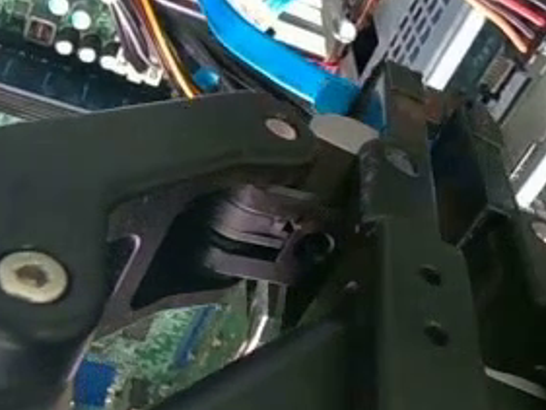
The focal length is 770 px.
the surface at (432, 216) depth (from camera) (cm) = 10.8
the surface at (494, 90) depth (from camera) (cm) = 19.0
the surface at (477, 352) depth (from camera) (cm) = 8.3
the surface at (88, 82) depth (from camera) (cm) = 32.7
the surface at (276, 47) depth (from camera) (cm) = 16.4
